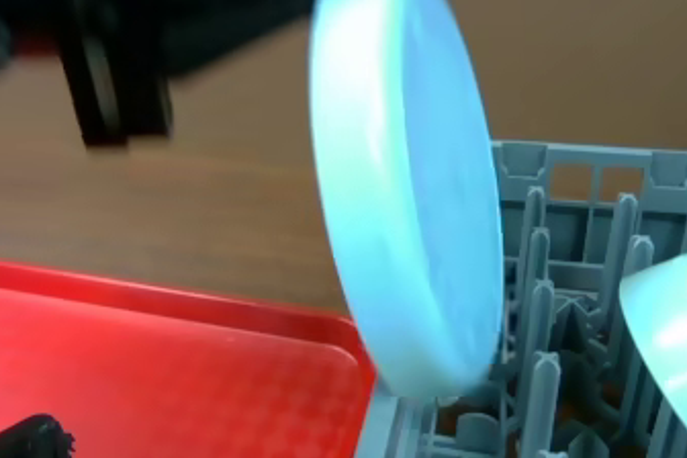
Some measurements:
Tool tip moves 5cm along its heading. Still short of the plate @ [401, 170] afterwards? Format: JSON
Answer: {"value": true}
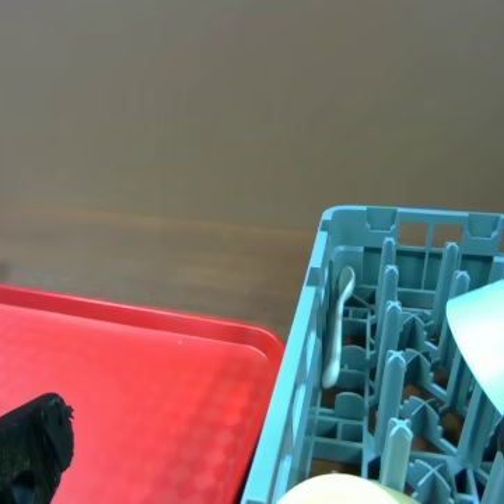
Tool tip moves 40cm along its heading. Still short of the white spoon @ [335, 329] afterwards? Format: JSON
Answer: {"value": false}
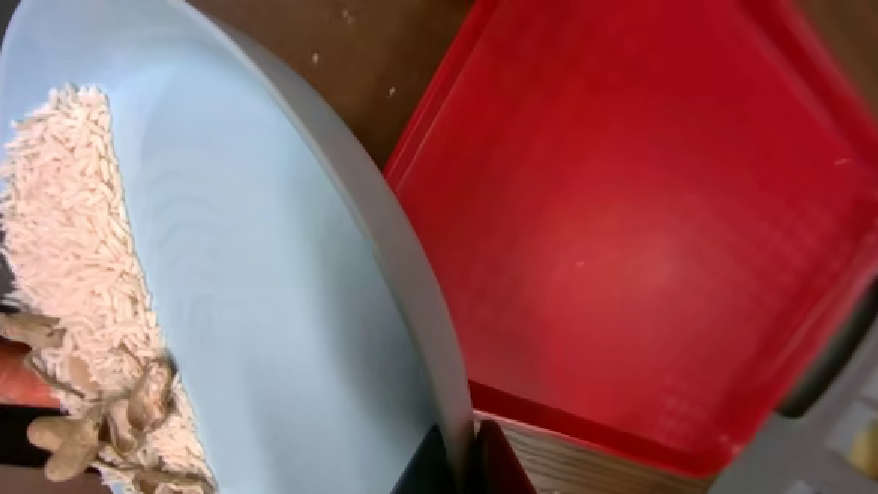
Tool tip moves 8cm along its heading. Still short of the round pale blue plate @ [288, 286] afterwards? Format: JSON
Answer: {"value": false}
